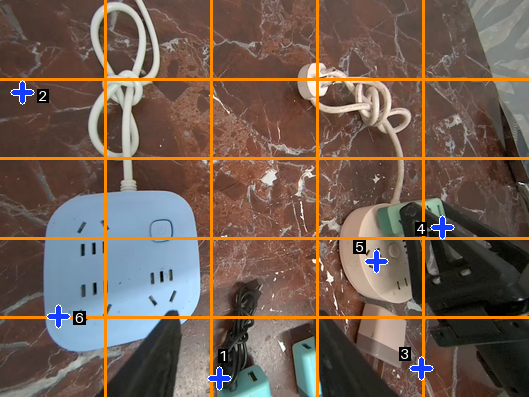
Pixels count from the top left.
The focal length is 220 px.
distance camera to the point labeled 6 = 13.1 cm.
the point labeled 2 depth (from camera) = 16.5 cm.
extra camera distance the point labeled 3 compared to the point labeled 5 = 4.6 cm.
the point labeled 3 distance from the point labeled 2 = 48.9 cm.
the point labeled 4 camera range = 19.5 cm.
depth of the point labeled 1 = 17.3 cm.
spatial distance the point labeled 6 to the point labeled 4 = 28.8 cm.
